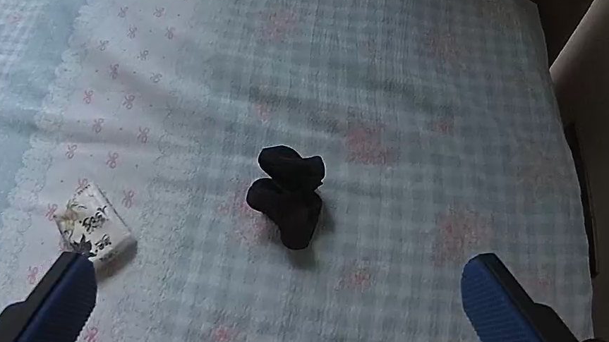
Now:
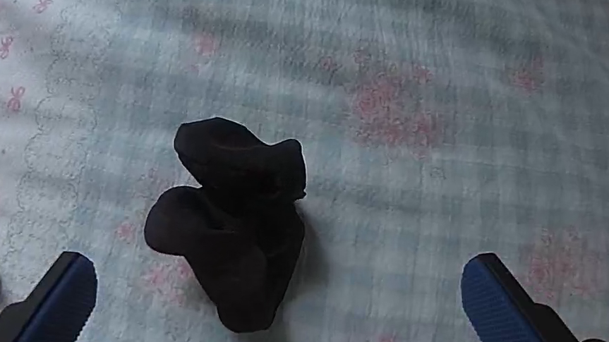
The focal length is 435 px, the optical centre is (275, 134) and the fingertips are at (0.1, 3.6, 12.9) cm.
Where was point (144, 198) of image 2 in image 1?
[233, 190]
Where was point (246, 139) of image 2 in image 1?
[295, 155]
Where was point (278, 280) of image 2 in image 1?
[312, 220]
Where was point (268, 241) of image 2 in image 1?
[307, 203]
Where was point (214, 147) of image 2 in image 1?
[281, 158]
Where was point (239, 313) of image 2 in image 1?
[293, 237]
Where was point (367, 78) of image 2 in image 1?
[352, 128]
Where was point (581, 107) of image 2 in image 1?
[478, 141]
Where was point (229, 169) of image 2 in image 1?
[290, 167]
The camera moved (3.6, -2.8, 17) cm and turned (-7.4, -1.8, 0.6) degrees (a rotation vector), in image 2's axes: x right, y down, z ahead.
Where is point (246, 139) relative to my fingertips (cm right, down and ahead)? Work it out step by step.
Match in image 1: (295, 155)
Lens distortion: small
With the camera's turn undone = (295, 155) rotated by (7.4, 1.8, -0.6) degrees = (309, 98)
Parallax in x = 309 - 246 = 63 px
Pixels from centre = 309 - 275 = 34 px
Depth = (focal length * move right - pixels from centre * move ahead) / parallax = (435 * 3.6 - 34 * 17) / 63 = (1566 - 578) / 63 = 988 / 63 = 15.7 cm
Right of the camera = (x - centre x) * depth / focal length = (246 - 275) * 15.7 / 435 = -1.0 cm
Down from the camera = (y - centre y) * depth / focal length = (139 - 134) * 15.7 / 435 = 0.2 cm
From the fingertips = (right, down, depth) - fingertips = (-1.0, 0.2, 15.7) - (0.1, 3.6, 12.9) = (-1.1, -3.4, 2.8) cm
Would closing now pinch that exact spot? no
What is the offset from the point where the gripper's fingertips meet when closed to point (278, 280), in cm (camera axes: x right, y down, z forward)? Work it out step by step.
Match in image 1: (312, 220)
Lens distortion: small
With the camera's turn undone = (312, 220) rotated by (7.4, 1.8, -0.6) degrees = (326, 162)
Parallax in y = 162 - 280 = -118 px
Pixels from centre = 162 - 134 = 28 px
Depth = (focal length * move down - pixels from centre * move ahead) / parallax = (435 * (-2.8) - 28 * 17) / (-118) = (-1218 - 476) / (-118) = -1694 / (-118) = 14.4 cm
Right of the camera ≈ 0.1 cm
Down from the camera ≈ 5.0 cm
From the fingertips = (right, down, depth) - fingertips = (0.1, 5.0, 14.4) - (0.1, 3.6, 12.9) = (0.0, 1.4, 1.5) cm
Would closing now pinch that exact spot? maybe
